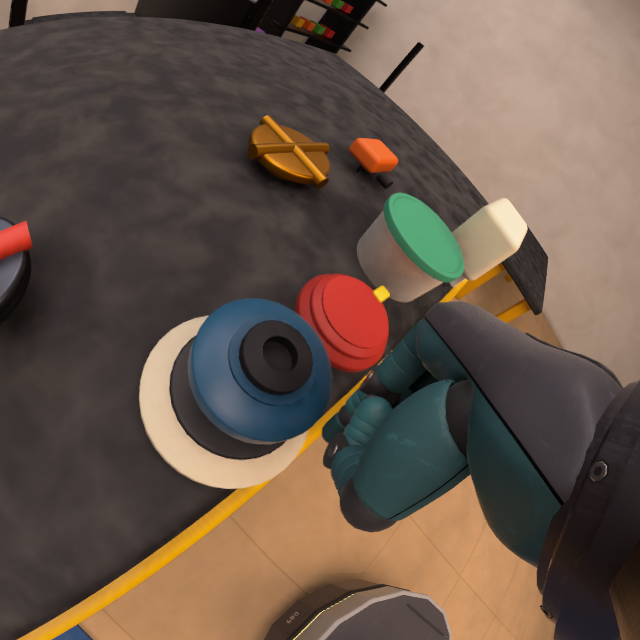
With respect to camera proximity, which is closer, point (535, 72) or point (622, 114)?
point (622, 114)

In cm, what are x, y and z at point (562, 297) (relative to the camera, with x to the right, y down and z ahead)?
(272.4, -25.3, 291.3)

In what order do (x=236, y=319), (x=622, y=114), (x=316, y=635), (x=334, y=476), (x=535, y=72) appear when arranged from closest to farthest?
(x=334, y=476), (x=236, y=319), (x=316, y=635), (x=622, y=114), (x=535, y=72)

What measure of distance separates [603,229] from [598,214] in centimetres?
16.4

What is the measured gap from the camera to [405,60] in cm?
191.4

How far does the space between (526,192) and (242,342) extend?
12.163 ft

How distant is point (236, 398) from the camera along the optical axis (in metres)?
0.121

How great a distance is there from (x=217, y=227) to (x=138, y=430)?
0.166 meters

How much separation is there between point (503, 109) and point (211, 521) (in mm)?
3861

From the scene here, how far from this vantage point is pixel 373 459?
8.6cm

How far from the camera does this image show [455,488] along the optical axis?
4.188 ft

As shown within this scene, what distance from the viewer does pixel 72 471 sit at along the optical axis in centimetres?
12.2

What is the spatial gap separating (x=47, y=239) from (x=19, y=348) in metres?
0.081

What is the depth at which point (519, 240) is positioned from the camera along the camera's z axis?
11.67 inches

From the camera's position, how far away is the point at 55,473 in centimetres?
11.6

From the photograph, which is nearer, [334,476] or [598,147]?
[334,476]

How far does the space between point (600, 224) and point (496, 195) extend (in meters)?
1.220

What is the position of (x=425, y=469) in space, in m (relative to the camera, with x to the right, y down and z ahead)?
(0.027, 0.039, 0.074)

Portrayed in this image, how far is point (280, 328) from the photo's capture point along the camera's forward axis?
136 mm

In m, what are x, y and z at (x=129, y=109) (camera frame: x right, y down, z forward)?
(-0.205, -0.226, 0.253)

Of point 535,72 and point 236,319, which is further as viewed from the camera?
point 535,72

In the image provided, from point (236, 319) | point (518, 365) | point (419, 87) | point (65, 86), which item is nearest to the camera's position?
point (518, 365)

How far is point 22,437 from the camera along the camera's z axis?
11.3cm
